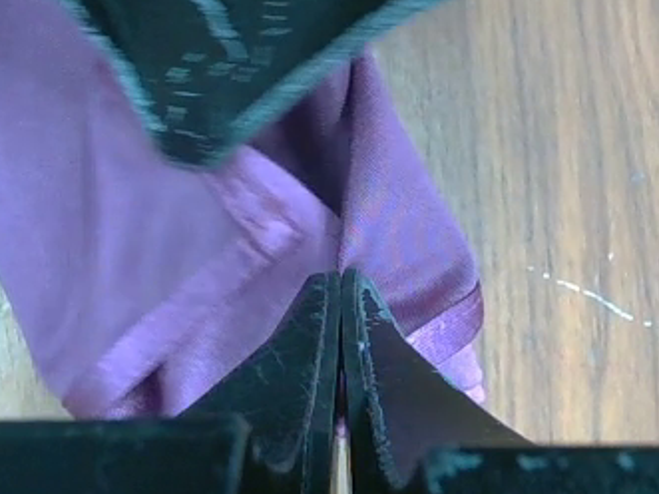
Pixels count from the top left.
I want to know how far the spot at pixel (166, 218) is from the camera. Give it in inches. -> I'd estimate 6.4 inches.
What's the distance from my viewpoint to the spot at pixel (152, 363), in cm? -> Estimated at 16.5 centimetres.
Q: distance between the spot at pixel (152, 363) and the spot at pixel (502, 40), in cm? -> About 11.4 centimetres apart.
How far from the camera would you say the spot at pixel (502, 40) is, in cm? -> Maybe 19.4 centimetres.
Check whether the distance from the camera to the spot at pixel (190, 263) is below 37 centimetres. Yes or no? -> Yes.
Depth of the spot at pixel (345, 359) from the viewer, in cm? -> Depth: 10.2 centimetres.
